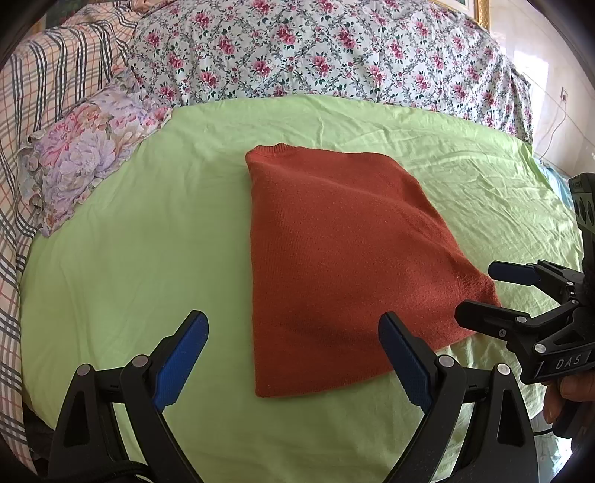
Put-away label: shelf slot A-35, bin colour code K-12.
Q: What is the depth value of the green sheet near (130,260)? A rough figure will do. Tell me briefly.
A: Somewhere near 25 cm.
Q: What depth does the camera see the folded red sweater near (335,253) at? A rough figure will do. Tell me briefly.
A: 21 cm.
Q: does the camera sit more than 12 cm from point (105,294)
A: yes
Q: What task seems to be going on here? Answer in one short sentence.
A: Someone seems to be folding a garment on a bed using hand-held grippers.
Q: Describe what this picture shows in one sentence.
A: A folded rust-red garment lies on a light green sheet, with floral and plaid fabrics around the edges and black gripper jaws with blue pads in the foreground.
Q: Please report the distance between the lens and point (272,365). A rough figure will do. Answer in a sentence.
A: That's 16 cm.
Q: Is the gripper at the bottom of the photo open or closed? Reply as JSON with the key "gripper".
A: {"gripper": "open"}
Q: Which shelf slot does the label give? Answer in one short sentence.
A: The label gives shelf slot A-35.
